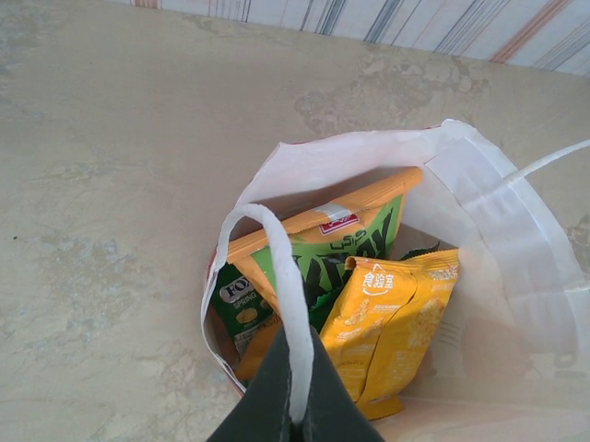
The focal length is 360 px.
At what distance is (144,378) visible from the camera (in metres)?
0.352

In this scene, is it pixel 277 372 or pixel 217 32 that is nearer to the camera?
pixel 277 372

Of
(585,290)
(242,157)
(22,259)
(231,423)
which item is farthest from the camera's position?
(242,157)

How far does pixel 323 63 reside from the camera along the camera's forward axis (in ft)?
1.818

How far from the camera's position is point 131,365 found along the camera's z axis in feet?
1.158

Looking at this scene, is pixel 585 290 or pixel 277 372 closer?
pixel 277 372

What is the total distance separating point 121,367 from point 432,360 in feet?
0.956

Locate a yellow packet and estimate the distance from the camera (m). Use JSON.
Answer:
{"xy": [398, 320], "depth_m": 0.241}

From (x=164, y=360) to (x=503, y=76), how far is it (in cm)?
73.4

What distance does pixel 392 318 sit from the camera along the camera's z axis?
234 millimetres

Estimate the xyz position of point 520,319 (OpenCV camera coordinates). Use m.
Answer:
(0.152, 0.066, 0.235)

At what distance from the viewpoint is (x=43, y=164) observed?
393 mm

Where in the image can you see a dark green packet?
(234, 309)

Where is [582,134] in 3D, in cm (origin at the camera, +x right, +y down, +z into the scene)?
(55.1, -15.9, 67.3)

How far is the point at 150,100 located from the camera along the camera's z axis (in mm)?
454

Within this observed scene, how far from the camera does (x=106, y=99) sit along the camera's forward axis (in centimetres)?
43.9

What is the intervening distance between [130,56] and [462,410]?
1.730 feet

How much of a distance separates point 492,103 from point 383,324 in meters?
0.569

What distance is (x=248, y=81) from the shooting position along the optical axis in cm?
50.5
